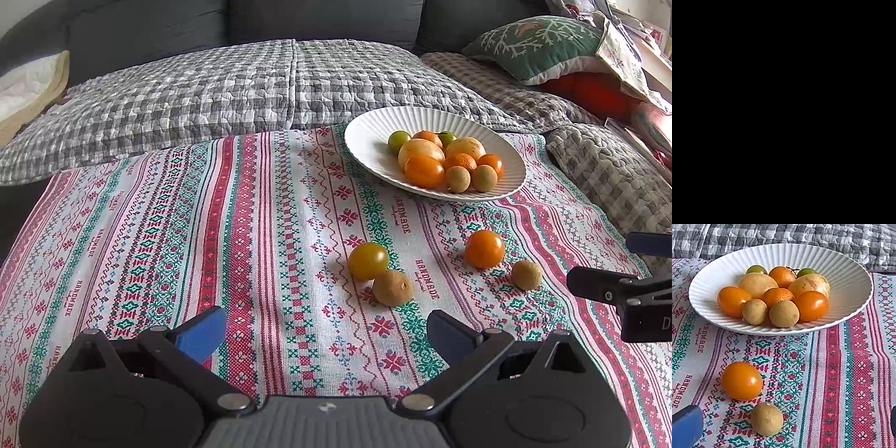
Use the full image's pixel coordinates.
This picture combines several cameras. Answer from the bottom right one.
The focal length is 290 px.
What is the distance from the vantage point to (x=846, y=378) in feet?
0.852

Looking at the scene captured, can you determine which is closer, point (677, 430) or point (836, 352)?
point (677, 430)

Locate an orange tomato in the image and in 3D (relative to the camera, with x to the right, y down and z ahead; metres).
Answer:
(742, 380), at (-0.035, 0.037, 0.239)

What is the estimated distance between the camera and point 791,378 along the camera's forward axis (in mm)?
264

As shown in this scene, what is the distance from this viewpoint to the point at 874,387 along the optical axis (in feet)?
0.818

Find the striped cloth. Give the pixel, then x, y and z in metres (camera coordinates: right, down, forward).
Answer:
[878, 355], at (0.090, 0.019, 0.268)

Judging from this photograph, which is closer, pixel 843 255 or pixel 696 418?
pixel 696 418

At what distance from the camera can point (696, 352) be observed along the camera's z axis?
0.296 m

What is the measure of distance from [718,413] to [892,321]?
0.723ft

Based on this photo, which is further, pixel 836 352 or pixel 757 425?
pixel 836 352

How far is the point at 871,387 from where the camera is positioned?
0.821 feet

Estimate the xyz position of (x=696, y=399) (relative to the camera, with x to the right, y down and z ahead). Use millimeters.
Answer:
(-78, 57, 249)

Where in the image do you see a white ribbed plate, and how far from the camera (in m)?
(850, 277), 0.352 m

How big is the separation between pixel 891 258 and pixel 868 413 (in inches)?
10.02

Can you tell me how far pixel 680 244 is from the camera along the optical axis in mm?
459

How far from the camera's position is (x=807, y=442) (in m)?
0.211

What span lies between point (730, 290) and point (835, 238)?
0.702 feet

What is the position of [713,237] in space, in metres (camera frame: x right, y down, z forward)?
(-0.120, -0.165, 0.461)

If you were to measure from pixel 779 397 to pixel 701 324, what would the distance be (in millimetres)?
126

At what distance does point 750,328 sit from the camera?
0.278 metres
